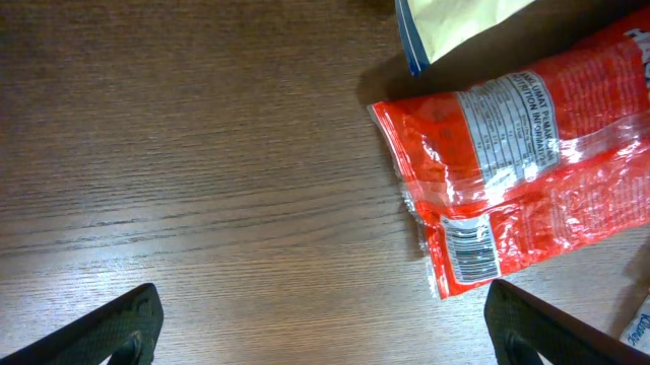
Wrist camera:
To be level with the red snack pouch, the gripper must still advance 0.050 meters.
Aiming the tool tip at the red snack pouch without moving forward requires 0.077 meters right and 0.027 meters up.
